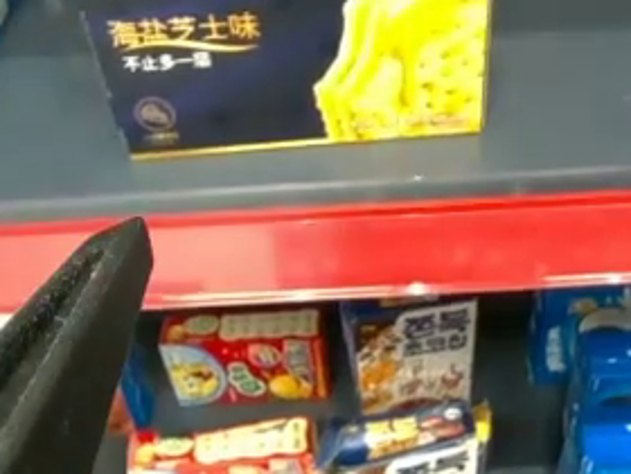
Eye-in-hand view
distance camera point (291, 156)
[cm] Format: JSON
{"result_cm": 31.2}
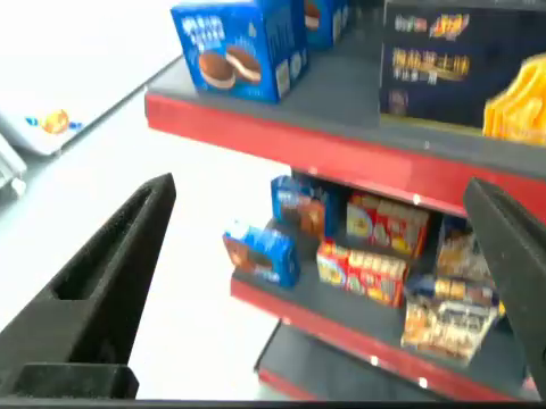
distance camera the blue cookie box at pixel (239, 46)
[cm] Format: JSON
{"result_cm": 34.4}
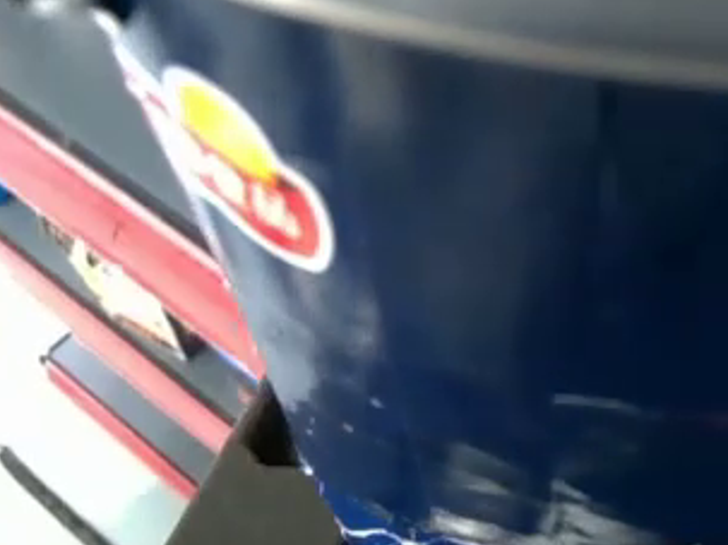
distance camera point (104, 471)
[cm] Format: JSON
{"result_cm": 128.2}
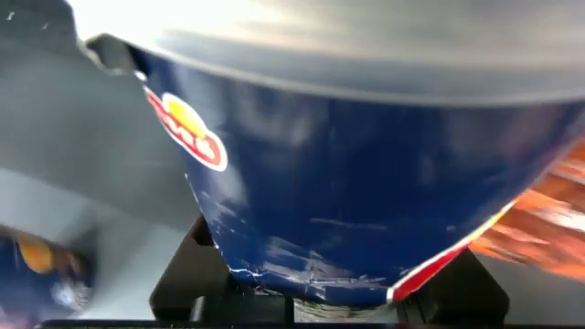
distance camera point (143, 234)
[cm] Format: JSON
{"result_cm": 30.8}
